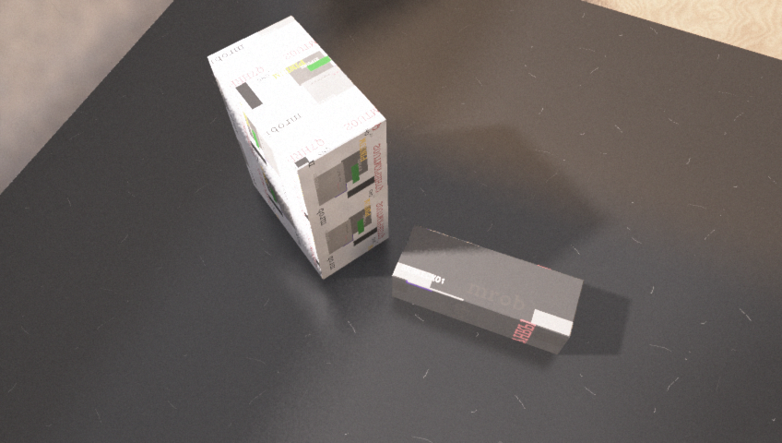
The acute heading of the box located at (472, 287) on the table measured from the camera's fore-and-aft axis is 68 deg.
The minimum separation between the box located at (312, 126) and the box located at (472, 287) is 2.4 centimetres.
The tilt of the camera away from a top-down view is 29 deg.
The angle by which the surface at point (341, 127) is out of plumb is 90 deg.
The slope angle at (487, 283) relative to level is 0 deg.
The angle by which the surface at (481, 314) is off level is 90 deg.
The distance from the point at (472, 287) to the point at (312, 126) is 18.5 centimetres.
